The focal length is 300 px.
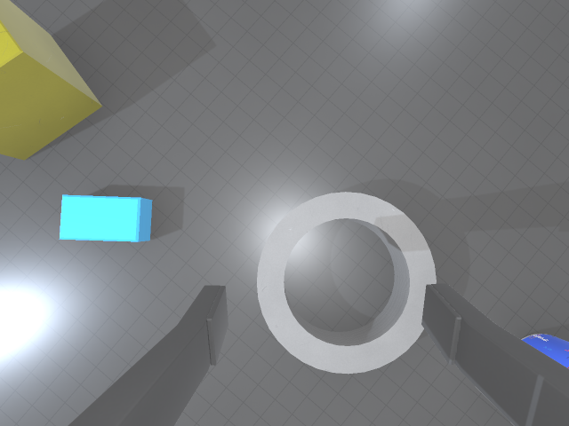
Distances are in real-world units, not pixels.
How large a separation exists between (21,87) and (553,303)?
349 millimetres

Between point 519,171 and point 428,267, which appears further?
point 519,171

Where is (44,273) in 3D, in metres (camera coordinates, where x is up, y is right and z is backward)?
(-0.040, -0.160, -0.200)

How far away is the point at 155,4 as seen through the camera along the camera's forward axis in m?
0.21

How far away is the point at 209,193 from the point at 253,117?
6.1cm

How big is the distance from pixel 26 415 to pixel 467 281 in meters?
0.30

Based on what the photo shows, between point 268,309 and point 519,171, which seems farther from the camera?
point 519,171

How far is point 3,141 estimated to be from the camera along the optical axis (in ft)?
0.58

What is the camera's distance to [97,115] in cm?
20.6

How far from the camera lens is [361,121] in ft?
0.69

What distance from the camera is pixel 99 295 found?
0.20 m

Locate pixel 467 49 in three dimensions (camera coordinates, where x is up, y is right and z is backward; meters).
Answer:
(0.116, 0.130, -0.214)

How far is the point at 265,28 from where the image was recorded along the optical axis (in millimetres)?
211

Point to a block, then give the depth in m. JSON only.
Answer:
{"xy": [105, 218], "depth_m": 0.183}

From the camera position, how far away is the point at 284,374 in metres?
0.20

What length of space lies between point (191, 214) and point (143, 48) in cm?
12.0

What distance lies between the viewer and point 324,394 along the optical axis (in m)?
0.20
